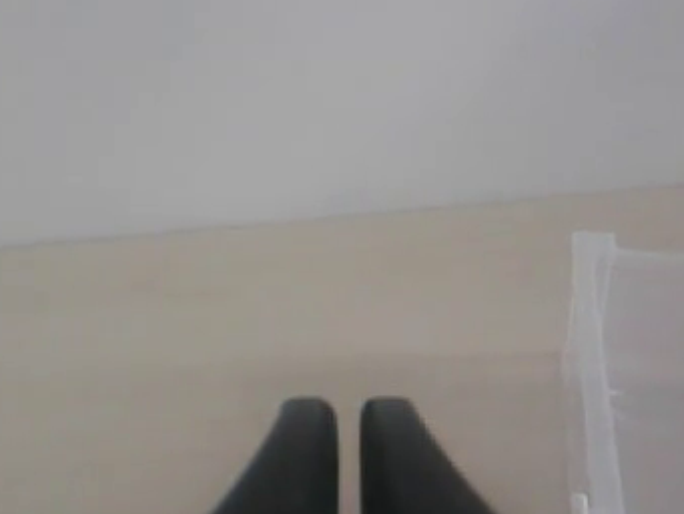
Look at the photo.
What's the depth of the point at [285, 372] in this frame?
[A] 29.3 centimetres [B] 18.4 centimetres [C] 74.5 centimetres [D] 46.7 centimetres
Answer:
D
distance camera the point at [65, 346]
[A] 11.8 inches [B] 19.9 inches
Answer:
B
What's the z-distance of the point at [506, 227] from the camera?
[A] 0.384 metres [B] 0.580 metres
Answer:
B
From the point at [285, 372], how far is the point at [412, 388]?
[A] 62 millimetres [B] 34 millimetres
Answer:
A
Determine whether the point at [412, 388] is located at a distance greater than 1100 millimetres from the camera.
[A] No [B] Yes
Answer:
A
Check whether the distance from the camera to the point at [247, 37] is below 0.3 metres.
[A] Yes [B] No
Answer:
B
